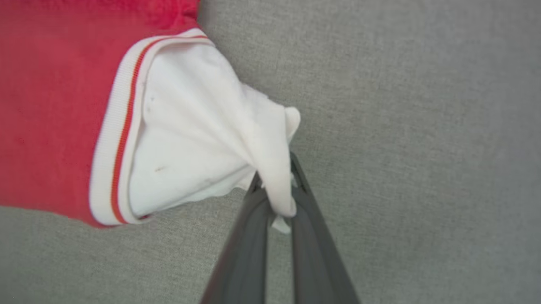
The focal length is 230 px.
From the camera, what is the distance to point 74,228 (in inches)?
6.44

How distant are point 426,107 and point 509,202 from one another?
96 mm

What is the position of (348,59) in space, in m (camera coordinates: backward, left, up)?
(-0.163, -0.058, 0.069)

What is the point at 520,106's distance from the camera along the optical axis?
0.164 metres

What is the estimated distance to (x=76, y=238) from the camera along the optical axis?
0.164m

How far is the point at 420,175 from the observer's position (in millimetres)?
158

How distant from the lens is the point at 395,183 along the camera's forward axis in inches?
6.22

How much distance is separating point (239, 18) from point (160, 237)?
0.169 metres

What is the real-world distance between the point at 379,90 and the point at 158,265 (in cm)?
20.3

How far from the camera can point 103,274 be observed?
164 millimetres

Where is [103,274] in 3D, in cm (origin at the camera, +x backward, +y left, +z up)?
(-16.4, 12.2, -9.0)

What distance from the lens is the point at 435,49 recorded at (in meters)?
0.165

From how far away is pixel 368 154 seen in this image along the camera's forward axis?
6.25 inches

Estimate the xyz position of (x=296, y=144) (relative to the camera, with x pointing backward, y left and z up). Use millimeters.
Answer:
(-158, -18, 6)

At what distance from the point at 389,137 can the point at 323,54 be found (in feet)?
0.251

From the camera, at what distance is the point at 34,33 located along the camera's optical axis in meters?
0.160

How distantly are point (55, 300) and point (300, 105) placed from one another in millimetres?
238

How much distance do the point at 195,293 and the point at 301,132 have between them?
0.136 metres
